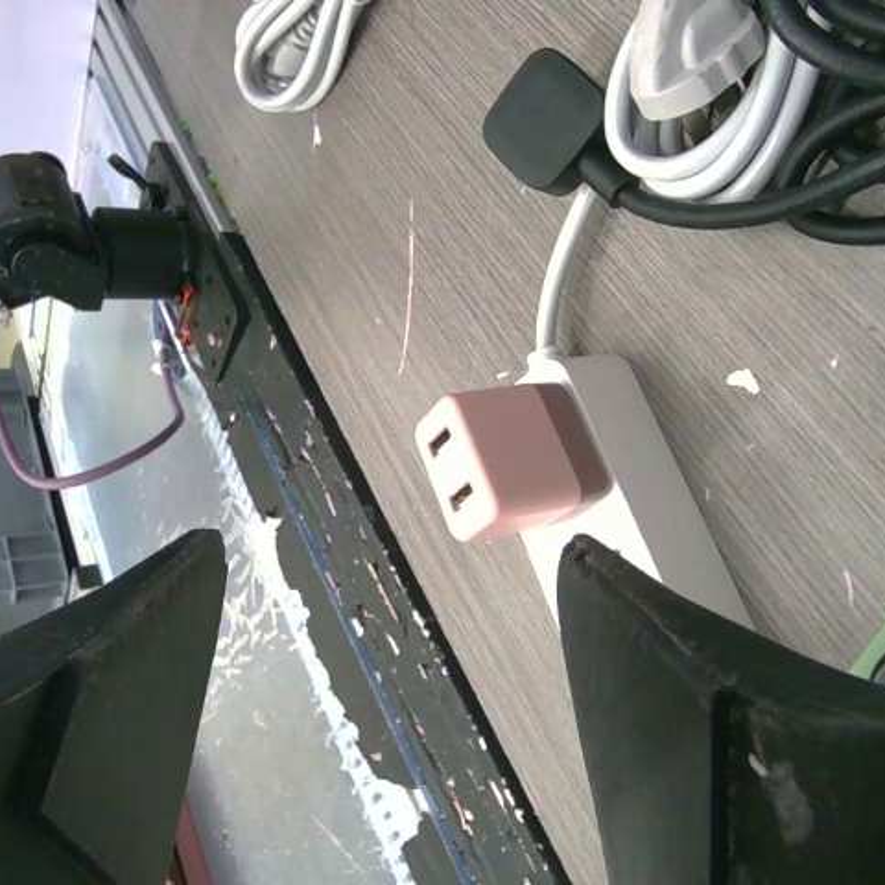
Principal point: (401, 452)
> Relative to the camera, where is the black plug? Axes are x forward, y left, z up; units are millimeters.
[243, -44, 97]
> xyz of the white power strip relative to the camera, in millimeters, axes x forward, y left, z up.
[238, -72, -20]
